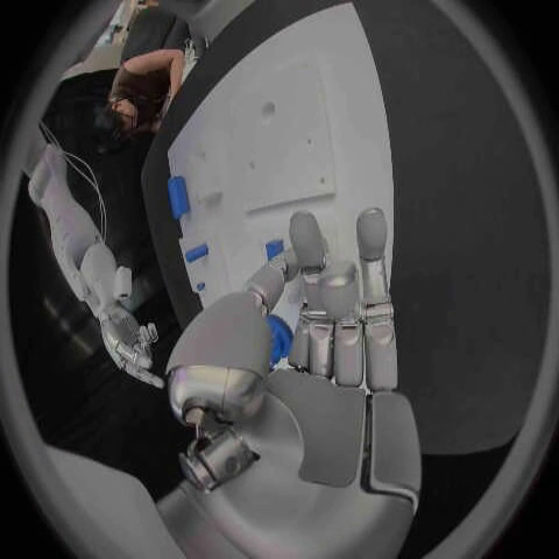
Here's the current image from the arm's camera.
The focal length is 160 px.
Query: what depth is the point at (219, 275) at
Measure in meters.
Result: Approx. 0.25m
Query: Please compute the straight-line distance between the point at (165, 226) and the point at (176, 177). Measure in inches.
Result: Approx. 8in
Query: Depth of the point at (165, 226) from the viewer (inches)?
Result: Approx. 14in
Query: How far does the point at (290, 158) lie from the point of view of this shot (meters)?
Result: Approx. 0.13m
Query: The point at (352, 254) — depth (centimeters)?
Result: Approx. 14cm
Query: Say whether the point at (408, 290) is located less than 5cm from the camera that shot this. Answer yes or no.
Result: No
